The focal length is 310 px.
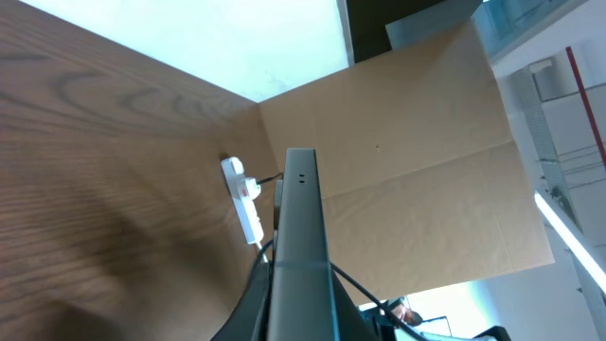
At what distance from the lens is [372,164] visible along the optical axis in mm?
1047

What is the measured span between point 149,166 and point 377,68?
805mm

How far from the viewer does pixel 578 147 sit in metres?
2.979

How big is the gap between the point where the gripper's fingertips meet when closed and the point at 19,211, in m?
0.331

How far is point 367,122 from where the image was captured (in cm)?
104.3

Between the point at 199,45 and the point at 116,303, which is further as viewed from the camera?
the point at 199,45

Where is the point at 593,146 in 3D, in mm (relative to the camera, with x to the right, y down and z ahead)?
(2787, -237, 2950)

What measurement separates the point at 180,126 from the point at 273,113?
21.97 inches

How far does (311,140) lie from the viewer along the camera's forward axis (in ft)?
3.578

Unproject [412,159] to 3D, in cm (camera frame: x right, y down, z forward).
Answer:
(35.4, -3.7, 102.1)

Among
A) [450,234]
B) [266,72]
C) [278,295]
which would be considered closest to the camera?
[278,295]

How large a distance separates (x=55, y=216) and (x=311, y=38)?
0.611 m

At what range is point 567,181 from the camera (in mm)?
3008

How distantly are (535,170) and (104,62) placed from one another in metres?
4.033

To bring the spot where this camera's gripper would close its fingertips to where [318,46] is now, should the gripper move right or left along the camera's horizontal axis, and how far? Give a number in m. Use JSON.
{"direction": "right", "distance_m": 0.034}

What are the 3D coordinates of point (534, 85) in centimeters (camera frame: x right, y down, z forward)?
(229.1, -85.1, 304.6)

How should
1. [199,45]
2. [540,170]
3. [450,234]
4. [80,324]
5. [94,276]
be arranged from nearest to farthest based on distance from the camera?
[80,324] < [94,276] < [199,45] < [450,234] < [540,170]

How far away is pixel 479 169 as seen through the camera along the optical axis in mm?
984

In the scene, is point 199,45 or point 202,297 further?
point 199,45

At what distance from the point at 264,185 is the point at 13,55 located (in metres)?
0.672

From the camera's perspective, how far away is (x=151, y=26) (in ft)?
1.581

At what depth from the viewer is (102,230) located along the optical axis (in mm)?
365

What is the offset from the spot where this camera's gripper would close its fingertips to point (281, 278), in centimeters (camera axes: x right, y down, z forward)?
(-0.5, -0.6, -1.7)

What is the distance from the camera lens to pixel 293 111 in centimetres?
110.8

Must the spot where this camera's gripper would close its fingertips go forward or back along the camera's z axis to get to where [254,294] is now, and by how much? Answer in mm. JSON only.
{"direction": "back", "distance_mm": 22}

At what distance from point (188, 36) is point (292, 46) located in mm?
264

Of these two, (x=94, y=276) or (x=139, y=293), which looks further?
(x=139, y=293)
